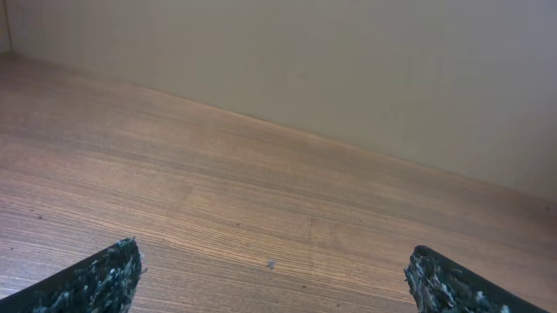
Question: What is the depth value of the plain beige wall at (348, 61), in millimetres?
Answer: Close to 562 millimetres.

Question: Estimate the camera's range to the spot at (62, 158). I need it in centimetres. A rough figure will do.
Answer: The camera is 35 centimetres from the spot at (62, 158).

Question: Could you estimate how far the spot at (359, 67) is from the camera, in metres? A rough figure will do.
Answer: Roughly 0.57 metres.

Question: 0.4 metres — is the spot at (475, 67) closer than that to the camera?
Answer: no

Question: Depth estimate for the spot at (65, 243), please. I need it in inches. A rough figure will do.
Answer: 10 inches or so.

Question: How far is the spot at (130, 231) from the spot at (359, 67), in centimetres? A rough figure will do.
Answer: It comes to 49 centimetres.

